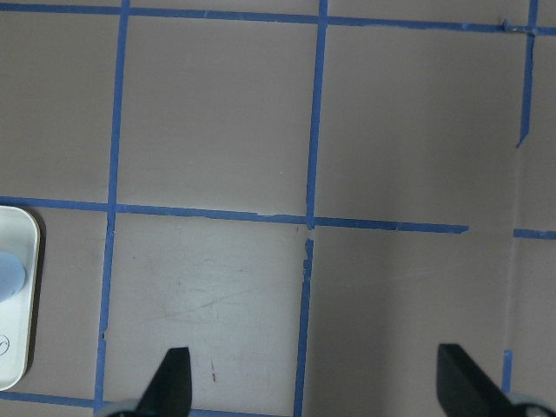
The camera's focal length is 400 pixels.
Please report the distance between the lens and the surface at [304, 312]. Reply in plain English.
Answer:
The surface at [304, 312] appears at a camera distance of 481mm.
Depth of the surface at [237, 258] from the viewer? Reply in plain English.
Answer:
The surface at [237, 258] appears at a camera distance of 484mm.
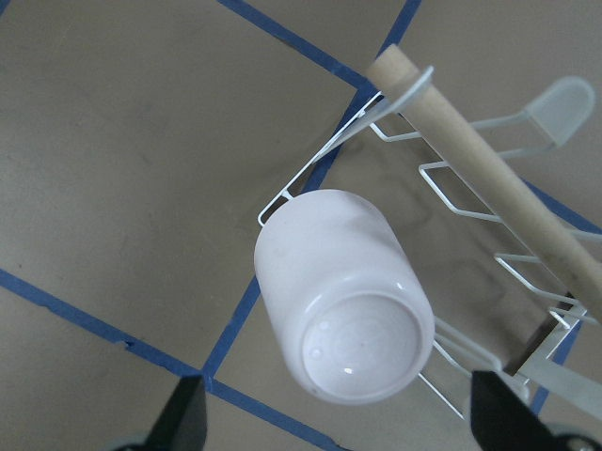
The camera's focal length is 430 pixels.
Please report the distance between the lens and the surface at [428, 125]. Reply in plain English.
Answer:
The surface at [428, 125] appears at a camera distance of 142mm.
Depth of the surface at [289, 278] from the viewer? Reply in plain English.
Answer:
The surface at [289, 278] appears at a camera distance of 168mm.
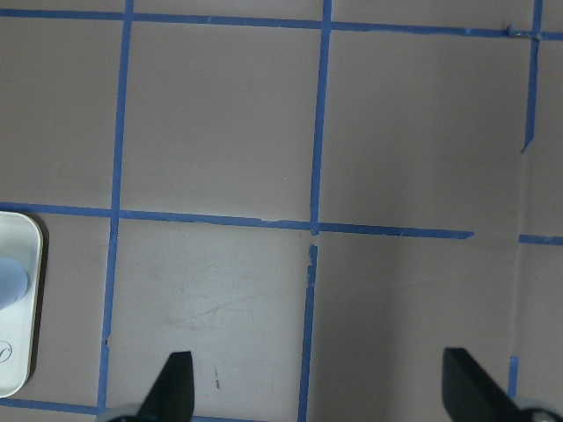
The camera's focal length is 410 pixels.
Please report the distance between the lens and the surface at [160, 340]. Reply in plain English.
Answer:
The surface at [160, 340] appears at a camera distance of 489mm.
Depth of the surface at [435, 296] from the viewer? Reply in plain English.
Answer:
The surface at [435, 296] appears at a camera distance of 477mm.
